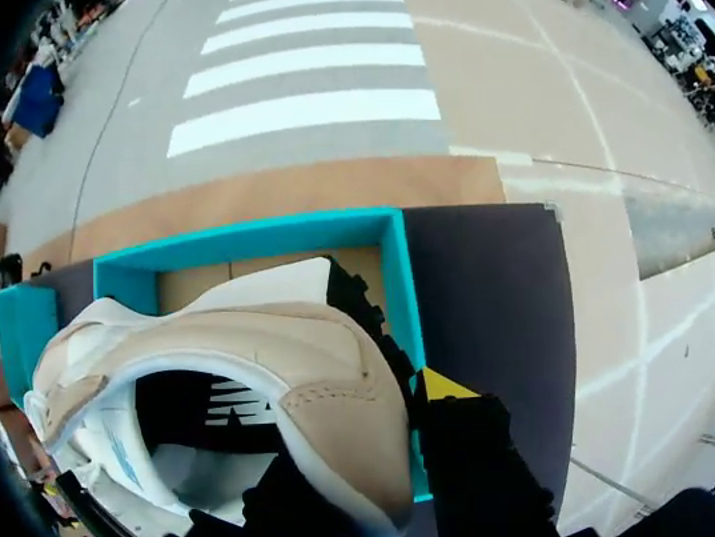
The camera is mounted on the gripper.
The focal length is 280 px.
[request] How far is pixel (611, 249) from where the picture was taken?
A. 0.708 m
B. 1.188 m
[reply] B. 1.188 m
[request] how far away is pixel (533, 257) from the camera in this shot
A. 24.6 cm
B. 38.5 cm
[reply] B. 38.5 cm
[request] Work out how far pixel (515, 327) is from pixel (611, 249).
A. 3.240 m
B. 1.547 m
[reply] B. 1.547 m
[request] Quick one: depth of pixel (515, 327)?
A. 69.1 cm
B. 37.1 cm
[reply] B. 37.1 cm
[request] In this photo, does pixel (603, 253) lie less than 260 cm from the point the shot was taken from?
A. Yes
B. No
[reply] A. Yes
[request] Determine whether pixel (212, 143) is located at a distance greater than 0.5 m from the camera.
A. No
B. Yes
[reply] B. Yes
